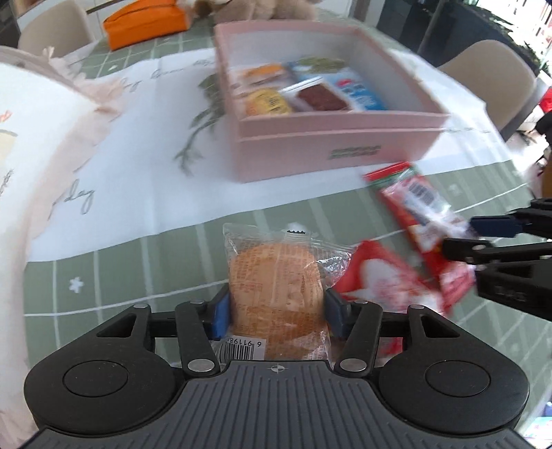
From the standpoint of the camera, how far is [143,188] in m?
0.197

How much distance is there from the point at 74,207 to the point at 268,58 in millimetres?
285

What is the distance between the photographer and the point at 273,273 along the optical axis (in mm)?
121

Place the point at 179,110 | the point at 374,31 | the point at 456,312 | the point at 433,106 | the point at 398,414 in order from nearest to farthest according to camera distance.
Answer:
the point at 398,414, the point at 456,312, the point at 433,106, the point at 179,110, the point at 374,31

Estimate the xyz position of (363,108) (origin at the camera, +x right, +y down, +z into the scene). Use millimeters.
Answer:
(91, -127, 244)

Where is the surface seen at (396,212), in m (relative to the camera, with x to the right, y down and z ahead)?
(0.102, -0.014, 0.205)

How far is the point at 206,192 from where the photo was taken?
0.658 feet

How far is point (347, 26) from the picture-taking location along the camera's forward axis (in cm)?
25.4

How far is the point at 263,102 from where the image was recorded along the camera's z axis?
0.219 m

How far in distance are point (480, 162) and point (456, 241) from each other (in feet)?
0.698

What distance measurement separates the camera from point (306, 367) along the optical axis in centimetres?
6.1

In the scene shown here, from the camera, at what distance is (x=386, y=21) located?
148.3 cm

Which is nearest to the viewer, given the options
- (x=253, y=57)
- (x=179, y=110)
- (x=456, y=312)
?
(x=456, y=312)

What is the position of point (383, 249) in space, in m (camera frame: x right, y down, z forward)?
(0.082, 0.017, 0.190)

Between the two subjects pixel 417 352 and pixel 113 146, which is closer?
pixel 417 352

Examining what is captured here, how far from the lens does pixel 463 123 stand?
293mm

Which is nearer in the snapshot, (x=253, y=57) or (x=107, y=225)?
(x=107, y=225)

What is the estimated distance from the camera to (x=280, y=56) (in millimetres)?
284

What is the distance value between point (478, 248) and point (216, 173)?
20.5cm

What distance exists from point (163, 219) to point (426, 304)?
20.5 centimetres

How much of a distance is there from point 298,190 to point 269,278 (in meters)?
0.106

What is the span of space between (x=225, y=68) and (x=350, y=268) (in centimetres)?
18.7

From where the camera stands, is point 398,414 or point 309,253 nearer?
point 398,414
